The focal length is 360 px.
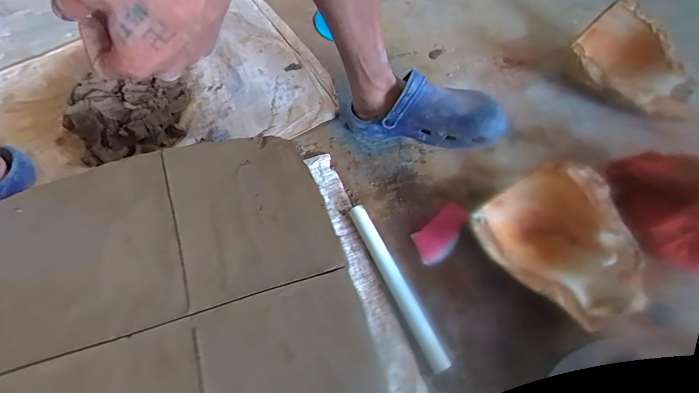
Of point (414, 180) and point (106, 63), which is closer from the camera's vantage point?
point (106, 63)

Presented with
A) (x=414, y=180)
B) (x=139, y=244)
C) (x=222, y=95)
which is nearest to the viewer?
(x=139, y=244)

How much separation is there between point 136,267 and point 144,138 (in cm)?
31.2

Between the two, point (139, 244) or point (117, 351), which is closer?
point (117, 351)

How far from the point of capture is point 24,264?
37.8cm

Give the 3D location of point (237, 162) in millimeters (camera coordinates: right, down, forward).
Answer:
(-142, -43, 456)

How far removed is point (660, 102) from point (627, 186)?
0.195 meters

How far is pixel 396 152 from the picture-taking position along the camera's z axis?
0.664m

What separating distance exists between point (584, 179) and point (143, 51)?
1.849ft

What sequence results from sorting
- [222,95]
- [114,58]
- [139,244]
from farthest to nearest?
[222,95] > [139,244] > [114,58]

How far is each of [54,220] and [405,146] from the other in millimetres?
523

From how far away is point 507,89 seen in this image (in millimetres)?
734

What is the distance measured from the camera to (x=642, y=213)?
0.569 m

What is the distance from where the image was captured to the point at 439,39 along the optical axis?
2.538 ft

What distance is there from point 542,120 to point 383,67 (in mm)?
370

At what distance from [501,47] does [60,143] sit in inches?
35.25

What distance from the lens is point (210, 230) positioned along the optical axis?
1.328 feet

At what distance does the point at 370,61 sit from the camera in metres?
0.541

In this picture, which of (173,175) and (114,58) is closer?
(114,58)

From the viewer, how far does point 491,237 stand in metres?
0.522

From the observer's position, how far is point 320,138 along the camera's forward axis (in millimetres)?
678

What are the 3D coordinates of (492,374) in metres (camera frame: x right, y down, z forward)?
(0.199, 0.247, 0.500)

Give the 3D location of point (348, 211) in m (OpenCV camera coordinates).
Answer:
(-0.002, 0.025, 0.611)
